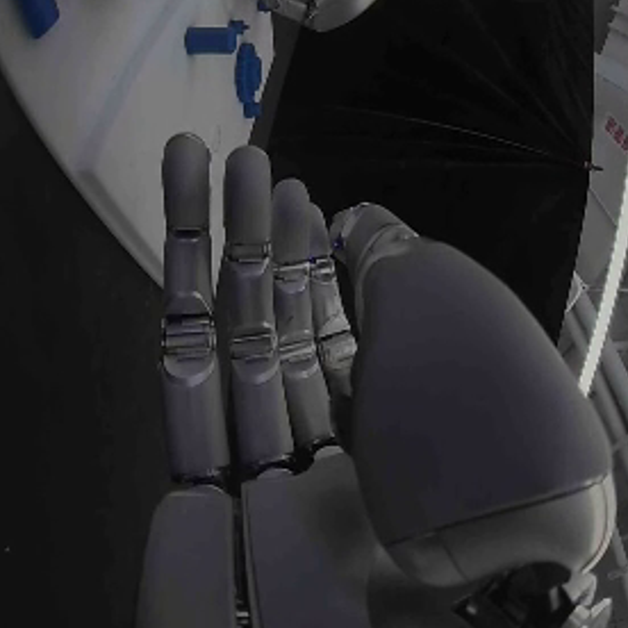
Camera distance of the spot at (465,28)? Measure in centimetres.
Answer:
66.9 centimetres
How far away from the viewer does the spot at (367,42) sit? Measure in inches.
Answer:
27.6 inches
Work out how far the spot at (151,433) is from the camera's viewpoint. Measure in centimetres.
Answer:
23.6 centimetres
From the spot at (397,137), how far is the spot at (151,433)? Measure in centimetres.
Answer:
79.6 centimetres
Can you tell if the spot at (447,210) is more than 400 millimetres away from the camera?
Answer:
yes
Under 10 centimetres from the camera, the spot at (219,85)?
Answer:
no
